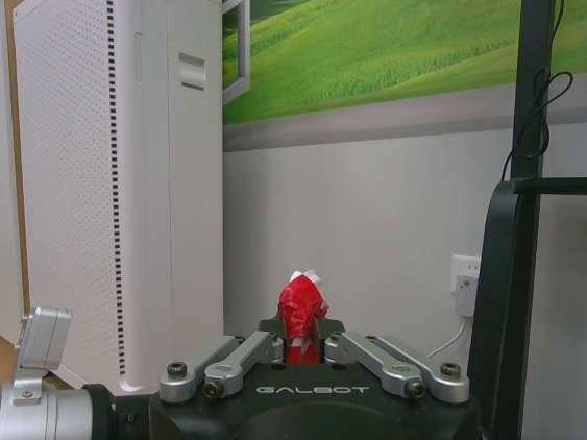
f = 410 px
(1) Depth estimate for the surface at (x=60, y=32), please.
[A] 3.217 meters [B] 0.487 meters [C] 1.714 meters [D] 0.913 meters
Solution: D
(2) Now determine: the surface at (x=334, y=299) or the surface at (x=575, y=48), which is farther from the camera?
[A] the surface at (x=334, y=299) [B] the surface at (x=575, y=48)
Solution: A
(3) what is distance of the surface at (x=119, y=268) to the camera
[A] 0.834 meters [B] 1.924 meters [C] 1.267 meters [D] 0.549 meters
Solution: A
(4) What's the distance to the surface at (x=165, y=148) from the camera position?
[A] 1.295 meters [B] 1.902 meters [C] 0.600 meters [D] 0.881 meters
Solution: D
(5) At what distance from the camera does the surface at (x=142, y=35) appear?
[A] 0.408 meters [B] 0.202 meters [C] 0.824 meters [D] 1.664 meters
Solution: C
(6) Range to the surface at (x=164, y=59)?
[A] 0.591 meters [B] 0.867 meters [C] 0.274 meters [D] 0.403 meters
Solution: B
